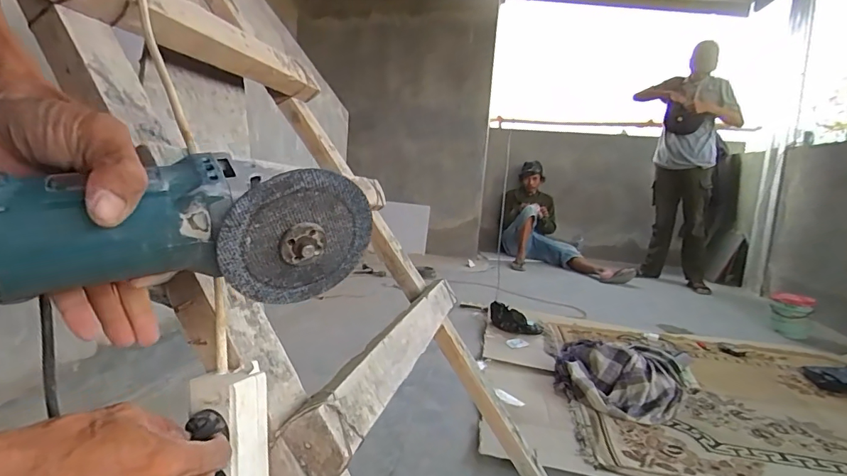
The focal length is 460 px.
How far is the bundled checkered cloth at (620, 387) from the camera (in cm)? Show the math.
Edges: (555, 365), (685, 393)
Real size ≈ 42.4 cm
Size in pixels = √((685 - 555)² + (393 - 365)²) = 133 px
Distance from the camera = focal length × real size / size in pixels = 460 × 42.4 / 133 = 146.6 cm
